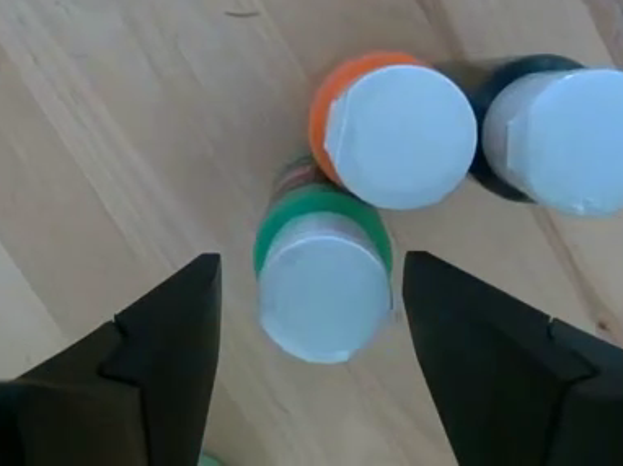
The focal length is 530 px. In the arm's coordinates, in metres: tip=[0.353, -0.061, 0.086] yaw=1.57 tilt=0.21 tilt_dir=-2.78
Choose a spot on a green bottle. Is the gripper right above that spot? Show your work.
Green bottle: pixel (323, 276)
Going straight down, the gripper lands at: (309, 269)
Offset right in the picture ≈ 0.003 m
Offset up in the picture ≈ 0.003 m
Picture right, in the arm's axes = (cos(yaw), sin(yaw)) = (cos(1.57), sin(1.57)) = (0.001, 1.000)
Picture up, in the arm's axes = (-sin(yaw), cos(yaw)) = (-1.000, 0.001)
Move = offset right × picture right + offset up × picture up = 0.003 × (0.001, 1.000) + 0.003 × (-1.000, 0.001) = (-0.003, 0.003) m
Goal = tip + move = (0.353, -0.061) + (-0.003, 0.003) = (0.350, -0.058) m
Distance to move = √((-0.003)² + 0.003²) = 0.004 m
Lined up (within 0.02 m)? 0.004 < 0.02, so yes
